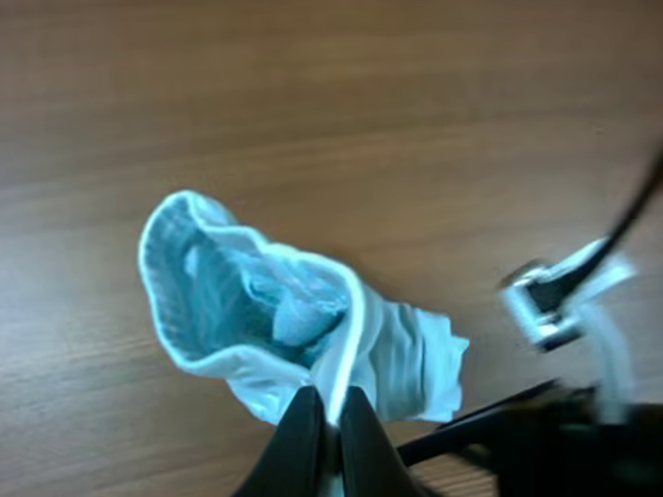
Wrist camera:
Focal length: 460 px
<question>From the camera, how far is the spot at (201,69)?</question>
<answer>Approximately 37.7 cm</answer>
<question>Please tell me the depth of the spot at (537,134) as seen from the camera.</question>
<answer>Approximately 40.4 cm</answer>
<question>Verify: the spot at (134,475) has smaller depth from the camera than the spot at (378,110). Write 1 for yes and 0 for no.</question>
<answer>1</answer>
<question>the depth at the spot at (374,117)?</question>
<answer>Approximately 38.8 cm</answer>
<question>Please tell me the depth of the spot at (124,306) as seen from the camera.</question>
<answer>Approximately 33.4 cm</answer>
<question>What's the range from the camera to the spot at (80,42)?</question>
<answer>Approximately 36.9 cm</answer>
